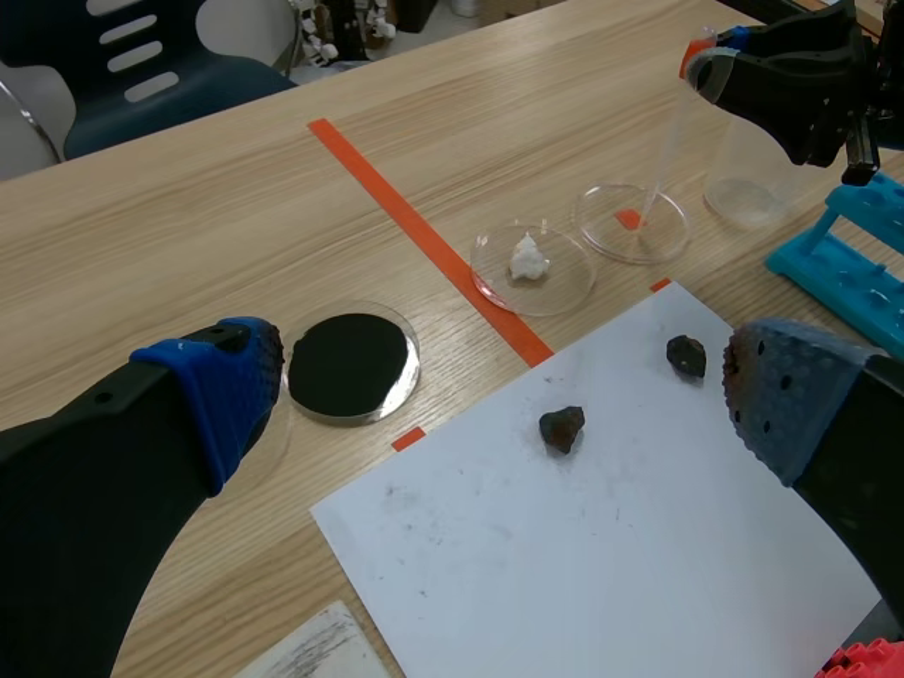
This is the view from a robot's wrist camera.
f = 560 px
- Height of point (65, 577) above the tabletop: 23 cm
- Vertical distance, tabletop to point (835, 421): 23 cm
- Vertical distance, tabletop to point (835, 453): 22 cm
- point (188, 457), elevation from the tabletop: 22 cm
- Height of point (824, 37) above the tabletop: 16 cm
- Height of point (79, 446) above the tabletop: 24 cm
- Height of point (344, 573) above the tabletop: 0 cm
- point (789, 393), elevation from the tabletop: 22 cm
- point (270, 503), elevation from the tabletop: 0 cm
